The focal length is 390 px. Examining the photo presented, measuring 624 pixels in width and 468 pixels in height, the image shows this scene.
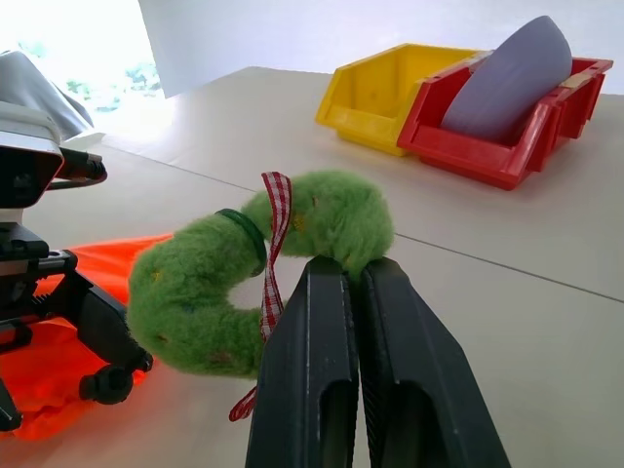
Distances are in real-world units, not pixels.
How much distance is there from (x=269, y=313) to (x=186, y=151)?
489 mm

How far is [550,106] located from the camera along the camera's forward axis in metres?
0.349

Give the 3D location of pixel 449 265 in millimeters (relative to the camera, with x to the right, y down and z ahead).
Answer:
(105, 23, 280)

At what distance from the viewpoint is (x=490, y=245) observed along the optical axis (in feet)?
0.952

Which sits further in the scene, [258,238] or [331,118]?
[331,118]

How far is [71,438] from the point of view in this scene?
8.16 inches

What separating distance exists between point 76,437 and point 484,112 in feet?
1.408

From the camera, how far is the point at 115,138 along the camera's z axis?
0.625 metres

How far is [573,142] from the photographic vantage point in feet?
1.263

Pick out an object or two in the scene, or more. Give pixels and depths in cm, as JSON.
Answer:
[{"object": "green ball", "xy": [263, 262], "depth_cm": 10.8}]

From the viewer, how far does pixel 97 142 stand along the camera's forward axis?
619 mm

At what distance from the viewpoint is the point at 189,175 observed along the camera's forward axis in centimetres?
47.4

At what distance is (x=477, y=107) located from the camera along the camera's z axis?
0.391 m

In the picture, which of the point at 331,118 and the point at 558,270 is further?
the point at 331,118

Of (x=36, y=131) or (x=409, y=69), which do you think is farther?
(x=409, y=69)

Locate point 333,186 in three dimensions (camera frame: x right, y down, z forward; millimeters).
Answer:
(7, -12, 97)

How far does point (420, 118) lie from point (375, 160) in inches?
2.51

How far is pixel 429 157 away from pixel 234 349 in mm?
349
